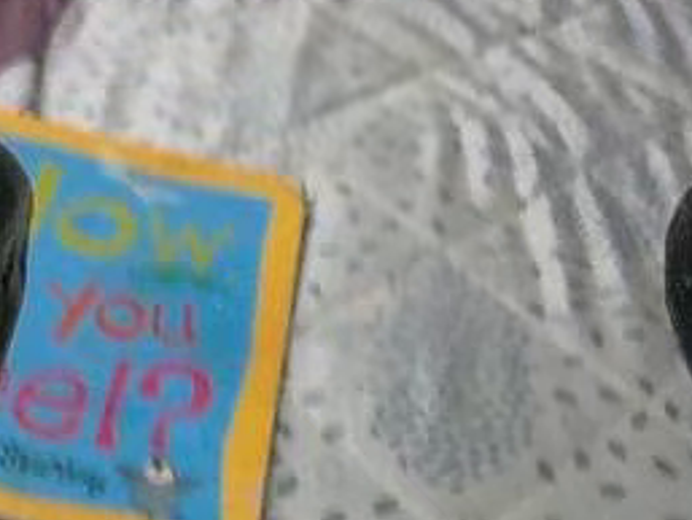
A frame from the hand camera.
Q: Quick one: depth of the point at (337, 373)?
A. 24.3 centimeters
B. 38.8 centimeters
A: B
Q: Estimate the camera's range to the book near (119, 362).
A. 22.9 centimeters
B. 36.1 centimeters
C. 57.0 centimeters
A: B
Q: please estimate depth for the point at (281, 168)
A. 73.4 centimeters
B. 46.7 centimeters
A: B
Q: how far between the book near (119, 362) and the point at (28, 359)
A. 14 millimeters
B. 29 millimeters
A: B
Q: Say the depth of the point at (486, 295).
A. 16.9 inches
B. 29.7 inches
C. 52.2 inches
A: A
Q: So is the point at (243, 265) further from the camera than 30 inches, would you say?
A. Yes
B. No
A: B
